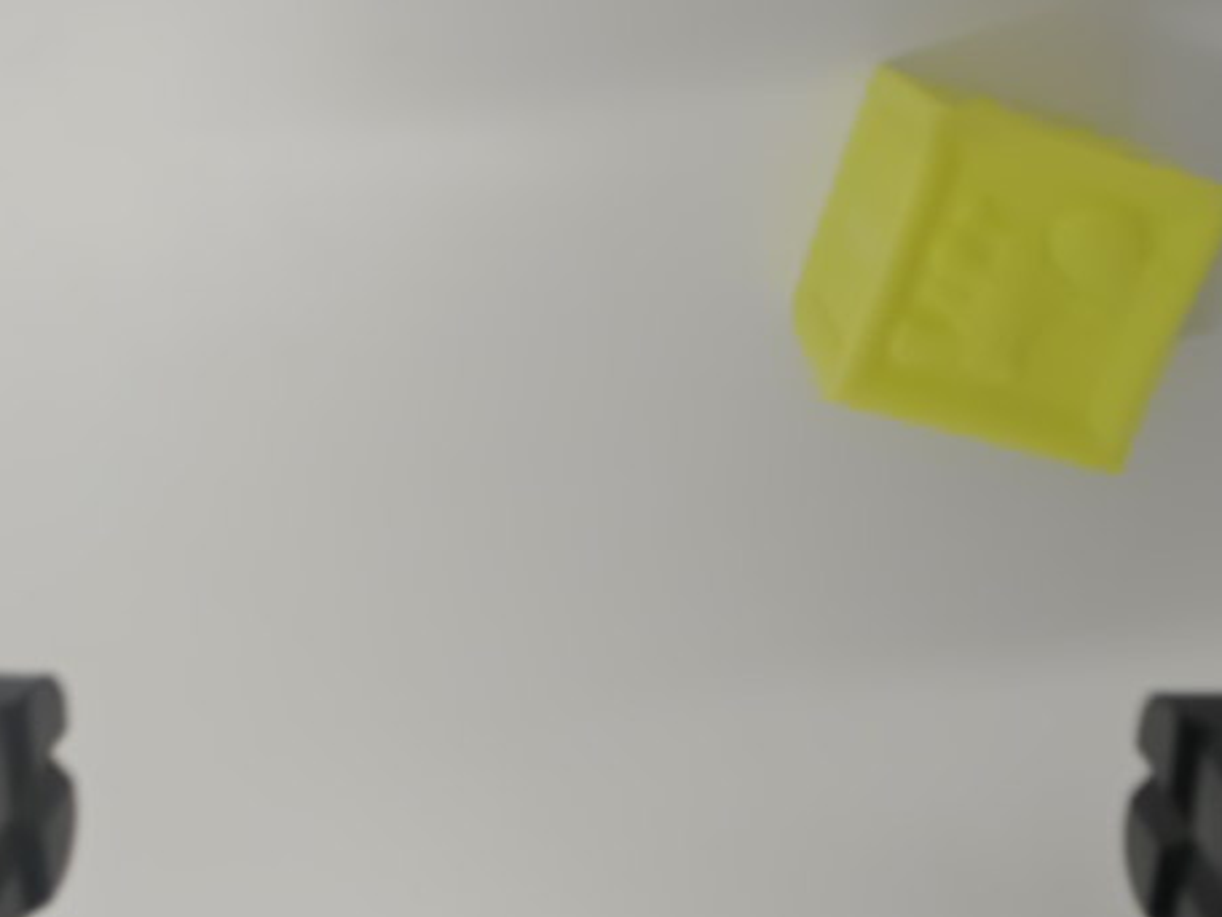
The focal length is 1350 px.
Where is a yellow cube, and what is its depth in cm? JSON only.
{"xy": [1006, 264], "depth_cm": 22.9}
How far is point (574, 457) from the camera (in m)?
0.297
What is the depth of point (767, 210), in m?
0.279
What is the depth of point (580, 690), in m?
0.315
